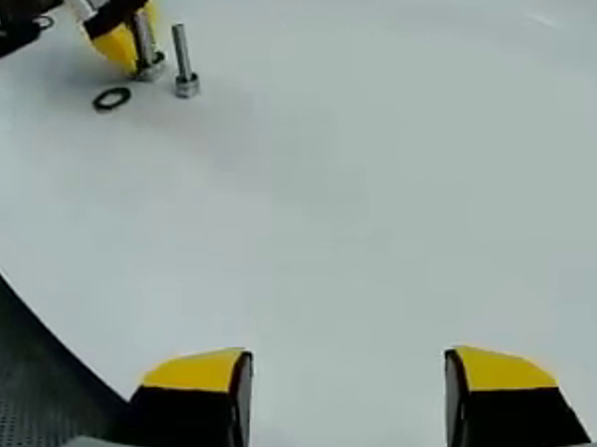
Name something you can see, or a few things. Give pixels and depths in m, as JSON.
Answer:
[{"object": "washer", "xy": [112, 100], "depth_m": 0.328}, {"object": "stud", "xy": [144, 52], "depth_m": 0.334}]

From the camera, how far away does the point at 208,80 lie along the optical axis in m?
0.342

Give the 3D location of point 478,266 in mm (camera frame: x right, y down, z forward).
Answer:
(94, 25, 207)

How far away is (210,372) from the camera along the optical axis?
0.101 metres

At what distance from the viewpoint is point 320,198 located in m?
0.245

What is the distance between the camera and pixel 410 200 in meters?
0.241

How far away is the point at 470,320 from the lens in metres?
0.187

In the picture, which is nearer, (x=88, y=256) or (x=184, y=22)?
(x=88, y=256)

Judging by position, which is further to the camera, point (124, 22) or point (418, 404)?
point (124, 22)

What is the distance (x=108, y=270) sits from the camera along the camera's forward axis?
0.700 ft

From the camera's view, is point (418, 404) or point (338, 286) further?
point (338, 286)

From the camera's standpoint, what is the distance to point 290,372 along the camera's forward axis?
0.176m

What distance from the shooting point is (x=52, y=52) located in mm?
415

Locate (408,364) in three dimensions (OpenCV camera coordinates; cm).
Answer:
(4.7, 6.3, 17.5)

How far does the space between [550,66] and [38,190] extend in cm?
47.7

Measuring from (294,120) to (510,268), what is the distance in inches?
7.06

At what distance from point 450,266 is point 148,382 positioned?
0.534ft

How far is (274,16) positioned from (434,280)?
365mm
